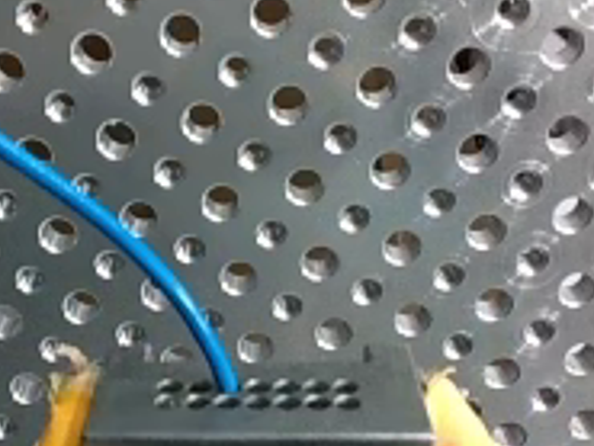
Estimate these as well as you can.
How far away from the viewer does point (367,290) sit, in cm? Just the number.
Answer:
24.2
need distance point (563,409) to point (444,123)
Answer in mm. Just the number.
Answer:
86
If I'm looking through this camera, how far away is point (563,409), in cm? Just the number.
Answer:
25.4
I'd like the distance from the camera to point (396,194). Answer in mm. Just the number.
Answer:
229
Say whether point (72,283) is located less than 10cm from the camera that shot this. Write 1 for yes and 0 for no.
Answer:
0
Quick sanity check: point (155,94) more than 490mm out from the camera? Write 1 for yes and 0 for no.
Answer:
0
